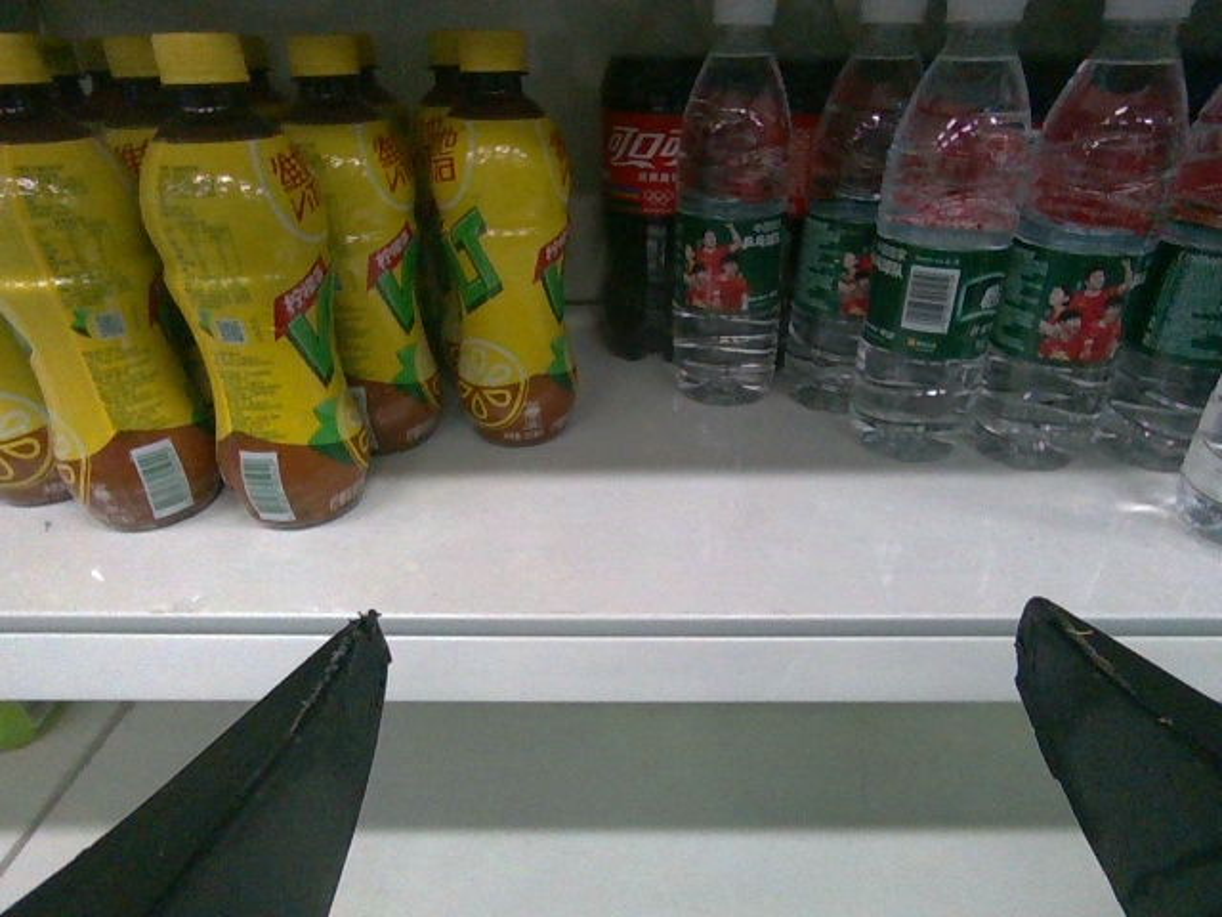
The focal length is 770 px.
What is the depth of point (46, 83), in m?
0.290
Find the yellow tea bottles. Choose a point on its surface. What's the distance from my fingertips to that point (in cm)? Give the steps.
Where the fingertips would meet: pixel (694, 648), depth ≈ 10.0 cm
Yellow tea bottles: pixel (268, 325), depth ≈ 30.9 cm
Forward = object depth - fingertip depth = 30.9 - 10.0 = 20.9 cm
Right of the fingertips ≈ -15.4 cm
Down from the fingertips ≈ -8.3 cm
Total distance = √(forward² + right² + down²) = √(20.9² + (-15.4)² + (-8.3)²) = 27.3 cm
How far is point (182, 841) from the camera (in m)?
0.064
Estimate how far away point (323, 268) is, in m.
0.322
